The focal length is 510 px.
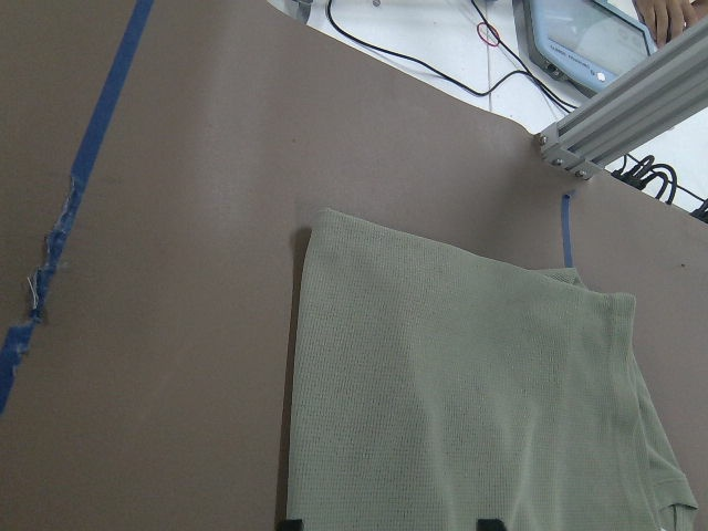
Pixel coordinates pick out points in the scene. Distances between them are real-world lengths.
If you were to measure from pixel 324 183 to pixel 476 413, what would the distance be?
0.645ft

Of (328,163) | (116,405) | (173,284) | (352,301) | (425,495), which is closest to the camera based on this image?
(116,405)

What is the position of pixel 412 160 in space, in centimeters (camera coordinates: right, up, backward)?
(4.8, 8.8, -42.4)

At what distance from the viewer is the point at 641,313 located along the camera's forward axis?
1.643ft

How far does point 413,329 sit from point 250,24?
26.0cm

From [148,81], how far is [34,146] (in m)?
0.085

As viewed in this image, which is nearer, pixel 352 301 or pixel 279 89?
pixel 352 301

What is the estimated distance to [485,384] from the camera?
37.5 cm

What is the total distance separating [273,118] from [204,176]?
7.5 cm

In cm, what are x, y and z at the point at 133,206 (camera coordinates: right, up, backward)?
(-13.0, 3.6, -30.2)

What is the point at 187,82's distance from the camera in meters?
0.348

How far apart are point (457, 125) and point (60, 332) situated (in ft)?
1.172

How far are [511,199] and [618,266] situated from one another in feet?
0.465

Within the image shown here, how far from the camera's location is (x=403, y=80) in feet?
1.484

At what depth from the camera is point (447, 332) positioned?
0.375 meters

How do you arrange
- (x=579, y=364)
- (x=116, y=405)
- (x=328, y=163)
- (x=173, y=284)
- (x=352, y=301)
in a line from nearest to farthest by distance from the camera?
(x=116, y=405)
(x=173, y=284)
(x=352, y=301)
(x=328, y=163)
(x=579, y=364)

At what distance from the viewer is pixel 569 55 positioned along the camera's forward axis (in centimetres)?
77.1

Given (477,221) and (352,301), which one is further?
(477,221)

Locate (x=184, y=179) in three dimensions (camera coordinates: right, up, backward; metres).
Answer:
(-0.107, 0.055, -0.323)

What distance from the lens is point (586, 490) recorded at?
1.255ft

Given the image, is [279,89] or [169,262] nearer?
[169,262]

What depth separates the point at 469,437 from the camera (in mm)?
351

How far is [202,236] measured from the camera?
0.315m
